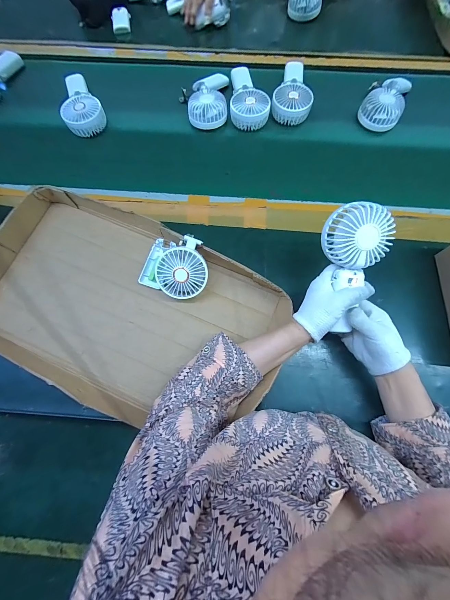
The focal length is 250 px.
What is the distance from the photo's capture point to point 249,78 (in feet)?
1.906

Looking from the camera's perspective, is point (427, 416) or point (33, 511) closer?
point (427, 416)

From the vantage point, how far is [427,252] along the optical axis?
1.561 ft

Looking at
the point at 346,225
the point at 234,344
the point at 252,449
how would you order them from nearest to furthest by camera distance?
the point at 252,449 < the point at 346,225 < the point at 234,344

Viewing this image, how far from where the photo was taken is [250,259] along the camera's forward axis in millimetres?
483

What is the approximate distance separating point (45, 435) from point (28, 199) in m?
0.991

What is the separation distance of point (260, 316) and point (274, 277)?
82 mm

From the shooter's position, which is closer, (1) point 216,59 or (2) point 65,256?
(2) point 65,256

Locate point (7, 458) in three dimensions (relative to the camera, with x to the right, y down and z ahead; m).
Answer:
(-0.899, 0.651, 1.018)

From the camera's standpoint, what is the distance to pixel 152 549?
15.6 centimetres

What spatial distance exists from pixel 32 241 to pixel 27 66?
517mm

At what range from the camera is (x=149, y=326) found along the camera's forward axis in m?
0.453

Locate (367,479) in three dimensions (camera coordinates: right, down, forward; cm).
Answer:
(13.8, 17.4, 23.9)

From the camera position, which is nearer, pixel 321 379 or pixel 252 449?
pixel 252 449

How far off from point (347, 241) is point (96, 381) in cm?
45.2

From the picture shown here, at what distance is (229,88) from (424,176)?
0.506 m

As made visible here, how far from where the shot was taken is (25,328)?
455mm

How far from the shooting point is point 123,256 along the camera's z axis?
18.60 inches

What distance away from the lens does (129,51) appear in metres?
0.635

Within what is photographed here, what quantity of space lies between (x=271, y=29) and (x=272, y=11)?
0.038 meters

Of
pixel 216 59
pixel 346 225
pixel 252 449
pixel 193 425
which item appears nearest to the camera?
pixel 252 449

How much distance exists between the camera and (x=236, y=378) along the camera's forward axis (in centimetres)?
35.5

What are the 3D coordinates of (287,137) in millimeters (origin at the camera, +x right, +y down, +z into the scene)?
(144, -373, 568)
